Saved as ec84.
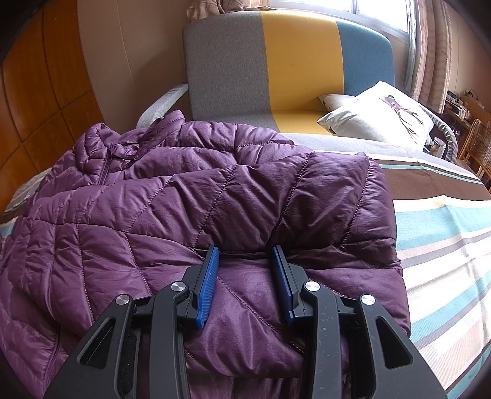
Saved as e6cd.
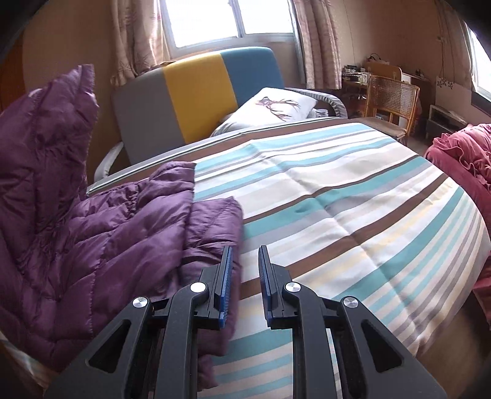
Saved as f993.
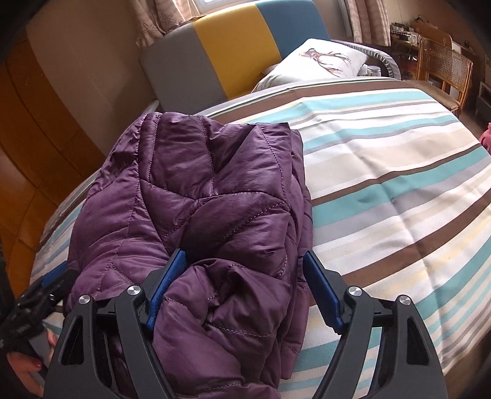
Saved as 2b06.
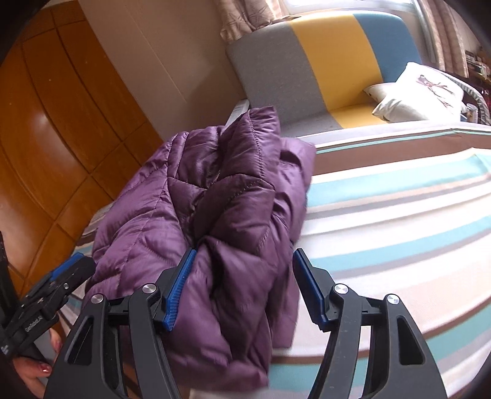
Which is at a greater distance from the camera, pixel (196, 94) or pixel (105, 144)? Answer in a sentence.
That's pixel (196, 94).

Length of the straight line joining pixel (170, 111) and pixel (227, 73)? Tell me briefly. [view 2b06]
Somewhere around 62.4 centimeters.

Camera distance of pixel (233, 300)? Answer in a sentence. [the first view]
It's roughly 9.1 centimeters from the lens.

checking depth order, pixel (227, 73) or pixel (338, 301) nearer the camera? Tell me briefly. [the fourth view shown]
pixel (338, 301)

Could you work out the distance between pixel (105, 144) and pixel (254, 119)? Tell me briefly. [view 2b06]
Roughly 135.8 centimeters in a straight line.

